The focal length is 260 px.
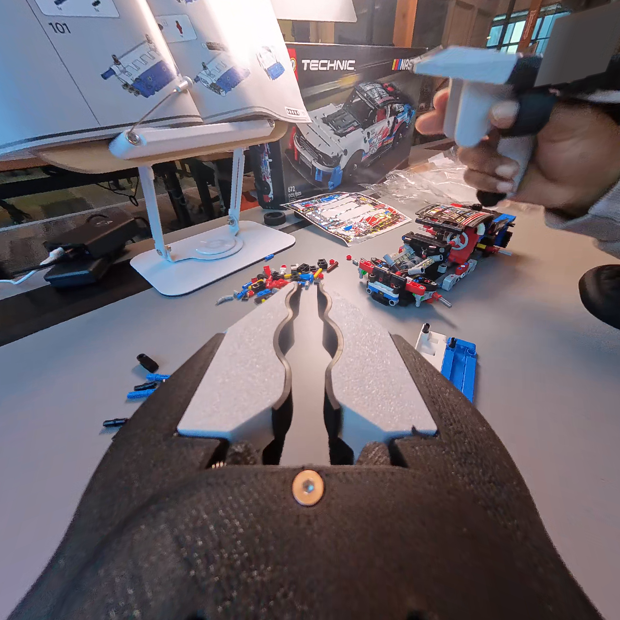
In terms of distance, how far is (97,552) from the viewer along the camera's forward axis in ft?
0.147

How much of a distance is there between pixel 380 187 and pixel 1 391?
2.170 ft

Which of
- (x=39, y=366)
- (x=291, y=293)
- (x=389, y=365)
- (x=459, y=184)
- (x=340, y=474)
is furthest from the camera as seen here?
(x=459, y=184)

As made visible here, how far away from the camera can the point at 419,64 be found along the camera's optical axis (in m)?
0.196

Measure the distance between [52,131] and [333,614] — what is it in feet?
1.067

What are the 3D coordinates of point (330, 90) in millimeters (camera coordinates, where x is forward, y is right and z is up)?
(493, 39, 415)

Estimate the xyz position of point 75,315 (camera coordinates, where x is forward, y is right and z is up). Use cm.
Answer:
(30.6, -27.6, -0.6)

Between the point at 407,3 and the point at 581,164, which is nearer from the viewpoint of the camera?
the point at 581,164

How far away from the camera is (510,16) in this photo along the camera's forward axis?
4.825 metres

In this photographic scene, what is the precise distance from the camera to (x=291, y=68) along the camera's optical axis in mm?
425

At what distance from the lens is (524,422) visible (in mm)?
186

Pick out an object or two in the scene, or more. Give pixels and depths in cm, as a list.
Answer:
- white-and-blue panel (453, 359): 22.8 cm
- grey table (549, 446): 17.3 cm
- half-built car (436, 261): 31.8 cm
- sticker sheet (345, 214): 48.4 cm
- black charger (90, 248): 35.6 cm

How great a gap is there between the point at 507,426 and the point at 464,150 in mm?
249

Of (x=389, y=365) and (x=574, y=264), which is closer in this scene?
(x=389, y=365)

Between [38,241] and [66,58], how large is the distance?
121.81 inches

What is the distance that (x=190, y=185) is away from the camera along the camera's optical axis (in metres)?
3.115

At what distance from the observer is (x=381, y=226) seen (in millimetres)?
465

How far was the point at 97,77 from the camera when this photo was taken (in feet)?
0.719
